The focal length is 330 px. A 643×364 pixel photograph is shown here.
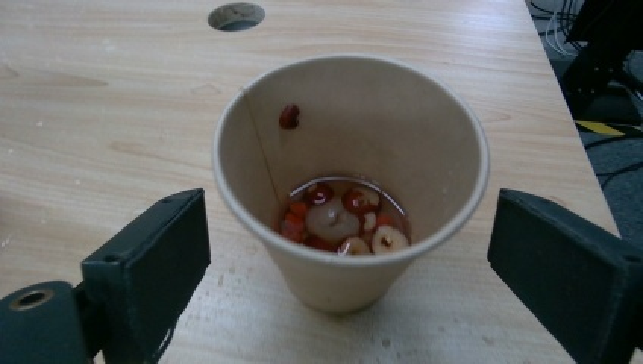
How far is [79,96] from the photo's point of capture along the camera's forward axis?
0.226 meters

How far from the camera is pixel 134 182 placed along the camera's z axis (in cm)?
18.3

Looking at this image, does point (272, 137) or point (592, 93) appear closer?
point (272, 137)

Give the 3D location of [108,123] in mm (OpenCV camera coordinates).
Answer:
(-136, -37, 210)

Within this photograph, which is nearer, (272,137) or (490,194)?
(272,137)

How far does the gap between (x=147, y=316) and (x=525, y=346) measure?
0.140 meters

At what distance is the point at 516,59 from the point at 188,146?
0.239 metres

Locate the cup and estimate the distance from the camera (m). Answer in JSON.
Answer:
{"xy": [364, 123], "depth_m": 0.140}

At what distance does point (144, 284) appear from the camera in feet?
0.209

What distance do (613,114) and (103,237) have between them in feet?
4.793

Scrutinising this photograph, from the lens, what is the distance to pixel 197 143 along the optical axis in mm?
199

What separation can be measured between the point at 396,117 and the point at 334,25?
0.178m

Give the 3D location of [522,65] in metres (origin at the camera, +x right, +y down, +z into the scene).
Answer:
(0.147, -0.084, 0.238)

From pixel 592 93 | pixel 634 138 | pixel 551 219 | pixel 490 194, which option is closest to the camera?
pixel 551 219

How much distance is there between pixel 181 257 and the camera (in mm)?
77

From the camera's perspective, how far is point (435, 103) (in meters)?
0.115

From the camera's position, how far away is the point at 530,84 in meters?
0.226

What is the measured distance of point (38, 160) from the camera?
193mm
